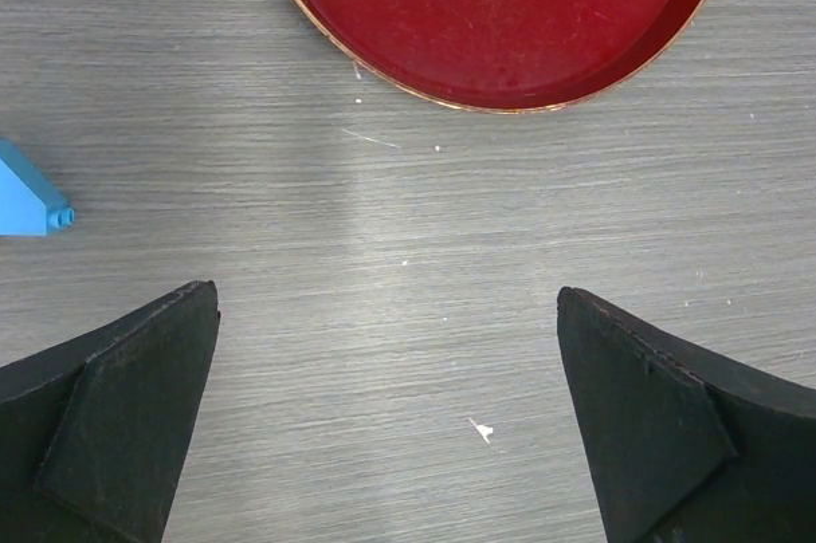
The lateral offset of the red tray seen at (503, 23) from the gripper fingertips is 7 centimeters to the right.
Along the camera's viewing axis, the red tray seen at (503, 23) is 35 centimeters out.
